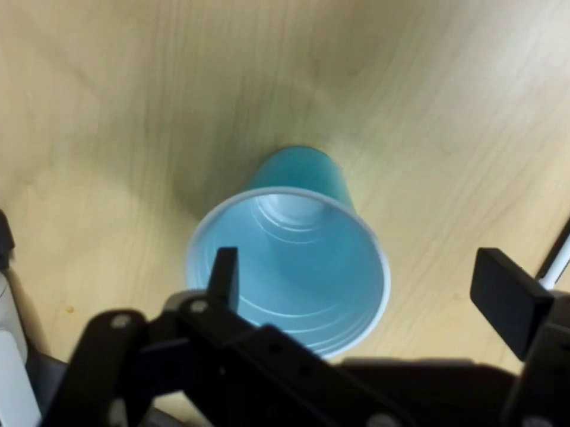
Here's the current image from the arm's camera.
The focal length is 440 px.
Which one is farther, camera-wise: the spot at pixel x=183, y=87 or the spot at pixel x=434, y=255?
The spot at pixel x=434, y=255
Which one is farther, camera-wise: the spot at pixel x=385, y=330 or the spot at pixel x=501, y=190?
The spot at pixel x=385, y=330
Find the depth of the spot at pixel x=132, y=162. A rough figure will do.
About 31cm
